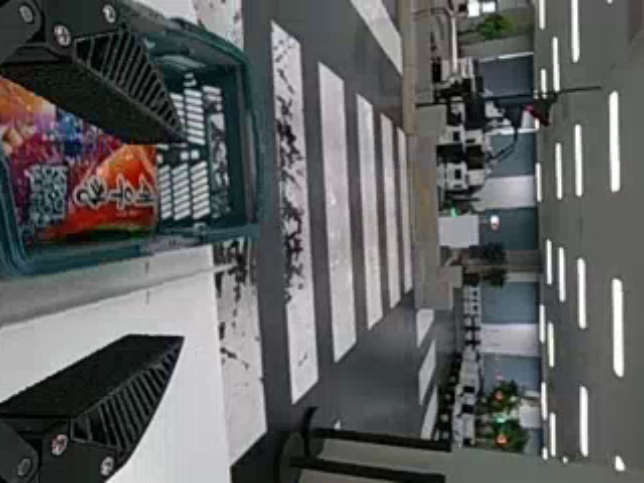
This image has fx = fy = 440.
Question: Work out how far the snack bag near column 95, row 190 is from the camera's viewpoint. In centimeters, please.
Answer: about 37.3 centimeters

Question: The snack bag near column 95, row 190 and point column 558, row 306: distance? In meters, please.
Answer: about 11.411 meters

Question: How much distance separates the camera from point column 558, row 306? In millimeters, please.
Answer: about 10096 millimeters

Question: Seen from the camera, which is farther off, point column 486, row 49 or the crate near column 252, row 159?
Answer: point column 486, row 49

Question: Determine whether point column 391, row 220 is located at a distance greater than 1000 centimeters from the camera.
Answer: no

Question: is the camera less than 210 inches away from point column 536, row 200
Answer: no

